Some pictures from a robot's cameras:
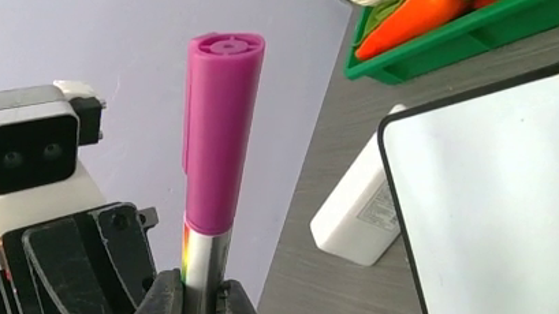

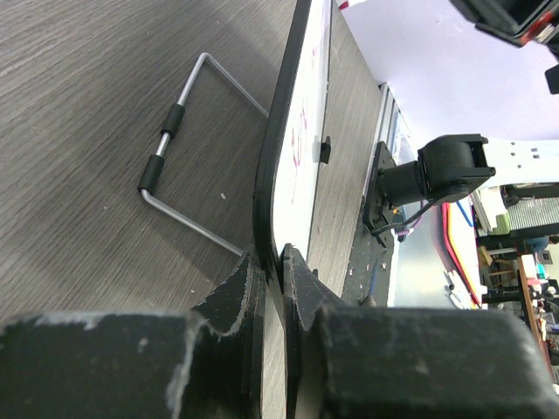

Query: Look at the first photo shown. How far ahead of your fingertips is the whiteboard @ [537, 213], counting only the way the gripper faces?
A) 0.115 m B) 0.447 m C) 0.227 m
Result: A
